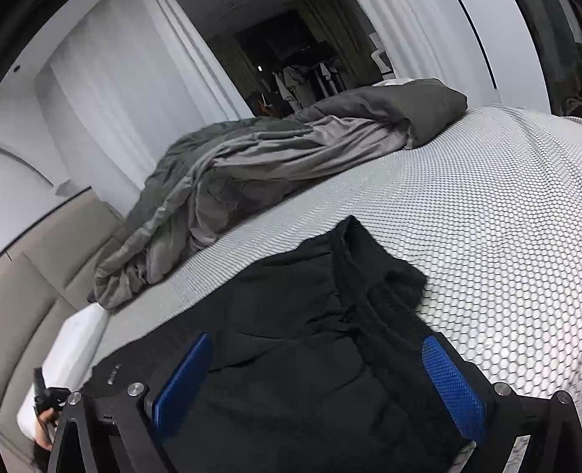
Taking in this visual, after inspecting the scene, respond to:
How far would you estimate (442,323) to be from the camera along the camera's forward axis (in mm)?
202

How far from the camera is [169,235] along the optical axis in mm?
799

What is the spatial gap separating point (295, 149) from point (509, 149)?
0.572 m

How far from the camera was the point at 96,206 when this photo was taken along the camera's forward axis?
74.76 inches

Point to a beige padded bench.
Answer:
(25, 310)

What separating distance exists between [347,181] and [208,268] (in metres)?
0.451

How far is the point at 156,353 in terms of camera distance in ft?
1.384

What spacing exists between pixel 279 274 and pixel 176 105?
2.102 meters

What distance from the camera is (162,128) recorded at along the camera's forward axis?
192.8 centimetres

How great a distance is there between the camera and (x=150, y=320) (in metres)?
0.639

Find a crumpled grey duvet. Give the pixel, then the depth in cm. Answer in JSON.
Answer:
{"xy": [244, 173], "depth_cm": 72.7}

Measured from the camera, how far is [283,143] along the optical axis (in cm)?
71.7

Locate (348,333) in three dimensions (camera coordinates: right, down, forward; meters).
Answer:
(0.056, 0.096, 0.235)

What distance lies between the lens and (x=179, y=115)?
187.9 cm

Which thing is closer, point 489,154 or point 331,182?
point 489,154

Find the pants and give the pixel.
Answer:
(306,393)

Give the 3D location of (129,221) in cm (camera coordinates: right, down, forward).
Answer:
(-57.7, -6.4, 77.9)

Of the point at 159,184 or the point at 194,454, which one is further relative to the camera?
the point at 159,184

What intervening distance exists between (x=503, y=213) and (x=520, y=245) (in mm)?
74

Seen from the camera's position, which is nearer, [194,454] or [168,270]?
[194,454]
